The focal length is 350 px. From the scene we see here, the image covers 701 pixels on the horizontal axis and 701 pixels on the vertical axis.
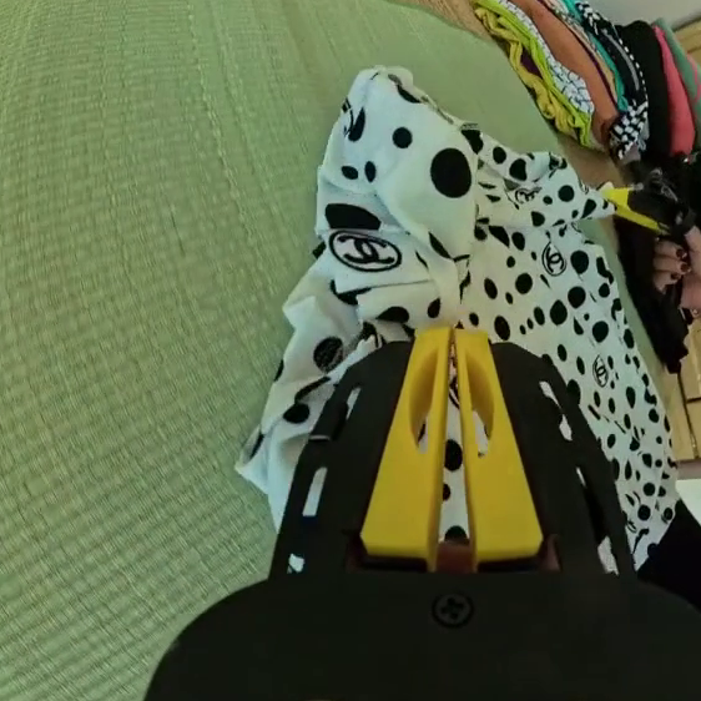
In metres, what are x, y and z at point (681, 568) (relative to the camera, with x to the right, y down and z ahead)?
(0.396, 0.293, 0.255)

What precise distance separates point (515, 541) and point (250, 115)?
251 mm

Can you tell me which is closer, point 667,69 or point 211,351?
point 211,351

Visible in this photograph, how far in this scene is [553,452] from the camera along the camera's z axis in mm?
70

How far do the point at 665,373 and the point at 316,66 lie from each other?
73.9 cm

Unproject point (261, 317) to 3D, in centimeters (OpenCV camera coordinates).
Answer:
(-4.6, -1.6, 18.0)

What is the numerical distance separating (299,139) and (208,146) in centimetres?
6.0

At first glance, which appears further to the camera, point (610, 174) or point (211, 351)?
point (610, 174)

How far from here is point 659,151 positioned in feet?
1.96

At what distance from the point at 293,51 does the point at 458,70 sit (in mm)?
242

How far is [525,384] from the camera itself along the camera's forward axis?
8.9cm

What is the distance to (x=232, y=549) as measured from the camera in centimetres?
14.9

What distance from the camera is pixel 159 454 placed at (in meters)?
0.15

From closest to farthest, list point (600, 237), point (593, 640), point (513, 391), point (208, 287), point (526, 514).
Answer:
point (593, 640) → point (526, 514) → point (513, 391) → point (208, 287) → point (600, 237)

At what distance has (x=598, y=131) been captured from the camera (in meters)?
0.45

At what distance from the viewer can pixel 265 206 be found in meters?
0.19

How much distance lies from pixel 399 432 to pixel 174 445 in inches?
4.52

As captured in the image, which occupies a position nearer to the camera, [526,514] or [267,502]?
[526,514]

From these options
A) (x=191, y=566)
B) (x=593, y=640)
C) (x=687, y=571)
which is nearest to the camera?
(x=593, y=640)

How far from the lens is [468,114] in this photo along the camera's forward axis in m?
0.32

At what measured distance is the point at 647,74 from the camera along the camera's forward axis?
496mm

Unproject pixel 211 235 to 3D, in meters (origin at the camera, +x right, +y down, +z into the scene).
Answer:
(-0.074, -0.058, 0.174)
